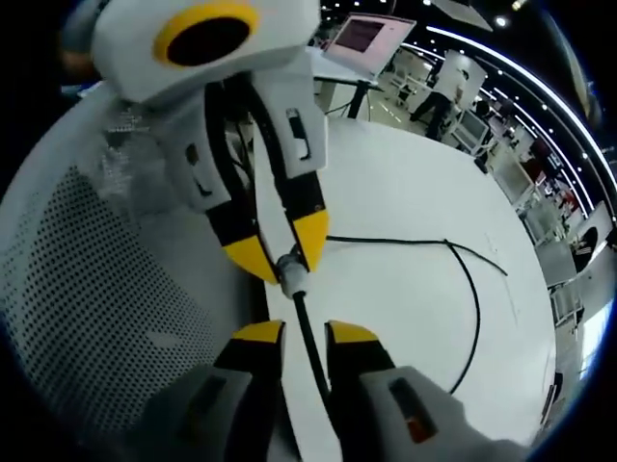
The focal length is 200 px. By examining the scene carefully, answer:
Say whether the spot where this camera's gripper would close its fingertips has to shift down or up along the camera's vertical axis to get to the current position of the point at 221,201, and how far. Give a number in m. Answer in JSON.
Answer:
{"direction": "up", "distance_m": 0.077}

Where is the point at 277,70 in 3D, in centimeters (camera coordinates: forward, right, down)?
(6.3, -1.3, -6.7)

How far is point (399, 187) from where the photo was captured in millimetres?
397

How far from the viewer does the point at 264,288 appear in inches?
9.41

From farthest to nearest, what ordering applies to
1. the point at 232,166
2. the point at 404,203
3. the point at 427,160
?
1. the point at 427,160
2. the point at 404,203
3. the point at 232,166

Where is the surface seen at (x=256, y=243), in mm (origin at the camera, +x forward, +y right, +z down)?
(106, -27, 6)

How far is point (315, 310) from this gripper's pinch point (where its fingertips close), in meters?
0.11

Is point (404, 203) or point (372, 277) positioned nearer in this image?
point (372, 277)

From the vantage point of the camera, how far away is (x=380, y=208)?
0.34 metres

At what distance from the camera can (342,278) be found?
25.7 centimetres

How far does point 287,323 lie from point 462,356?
291 mm

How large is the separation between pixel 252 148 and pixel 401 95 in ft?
15.86

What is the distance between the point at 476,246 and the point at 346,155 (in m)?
0.38

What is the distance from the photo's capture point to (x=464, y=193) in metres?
0.48

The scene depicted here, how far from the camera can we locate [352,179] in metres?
0.37

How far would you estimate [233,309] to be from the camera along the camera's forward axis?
214 mm

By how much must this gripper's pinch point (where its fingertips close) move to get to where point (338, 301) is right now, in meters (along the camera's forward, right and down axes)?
(0.113, 0.034, 0.022)

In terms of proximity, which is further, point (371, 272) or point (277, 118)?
point (371, 272)

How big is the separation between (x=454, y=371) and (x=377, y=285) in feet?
0.67

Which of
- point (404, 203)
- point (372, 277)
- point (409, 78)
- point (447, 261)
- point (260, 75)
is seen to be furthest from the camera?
point (409, 78)

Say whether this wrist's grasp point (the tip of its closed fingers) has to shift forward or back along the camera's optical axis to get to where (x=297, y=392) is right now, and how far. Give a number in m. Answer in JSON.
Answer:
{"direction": "forward", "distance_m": 0.044}

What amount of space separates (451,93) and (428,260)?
341.7 centimetres

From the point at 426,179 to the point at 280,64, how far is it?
0.51m

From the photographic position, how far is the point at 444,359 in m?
0.21

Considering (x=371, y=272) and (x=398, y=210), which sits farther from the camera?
(x=398, y=210)

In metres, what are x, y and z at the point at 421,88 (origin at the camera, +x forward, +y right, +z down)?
(2.889, 2.343, -2.999)

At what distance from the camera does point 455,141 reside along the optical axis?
7.589 feet
